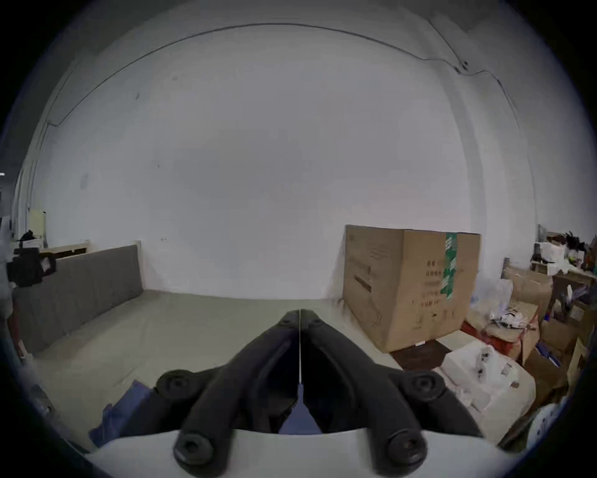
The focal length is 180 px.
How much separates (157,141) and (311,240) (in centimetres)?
142.8

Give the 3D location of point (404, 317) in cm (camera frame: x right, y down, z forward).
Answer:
(39.9, 29.4, 54.9)

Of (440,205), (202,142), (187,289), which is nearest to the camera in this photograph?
(202,142)

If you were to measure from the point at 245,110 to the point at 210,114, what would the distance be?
10.62 inches

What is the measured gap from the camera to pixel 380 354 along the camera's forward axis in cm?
56.0

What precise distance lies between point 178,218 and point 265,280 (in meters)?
0.736

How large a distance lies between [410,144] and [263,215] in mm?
1283

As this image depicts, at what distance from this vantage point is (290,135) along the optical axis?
1.044 m

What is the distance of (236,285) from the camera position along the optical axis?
1106mm

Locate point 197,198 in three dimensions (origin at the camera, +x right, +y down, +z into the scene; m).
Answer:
(-0.667, -0.270, 1.032)

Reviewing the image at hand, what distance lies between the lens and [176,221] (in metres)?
1.031

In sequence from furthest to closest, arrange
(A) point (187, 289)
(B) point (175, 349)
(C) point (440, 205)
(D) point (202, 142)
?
(C) point (440, 205), (A) point (187, 289), (D) point (202, 142), (B) point (175, 349)

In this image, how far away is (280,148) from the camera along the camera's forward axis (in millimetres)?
1049

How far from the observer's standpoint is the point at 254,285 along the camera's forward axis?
111.6cm

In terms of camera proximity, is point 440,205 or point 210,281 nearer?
point 210,281

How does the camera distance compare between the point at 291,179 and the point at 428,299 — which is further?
the point at 291,179

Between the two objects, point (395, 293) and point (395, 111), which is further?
point (395, 111)

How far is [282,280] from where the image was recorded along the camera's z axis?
3.708ft

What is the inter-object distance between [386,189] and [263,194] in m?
0.854

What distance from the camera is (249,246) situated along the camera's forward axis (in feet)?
3.581

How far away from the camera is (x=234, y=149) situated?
3.356 ft

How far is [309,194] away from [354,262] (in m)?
0.502

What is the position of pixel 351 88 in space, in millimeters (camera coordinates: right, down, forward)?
(424, -1202, 1026)
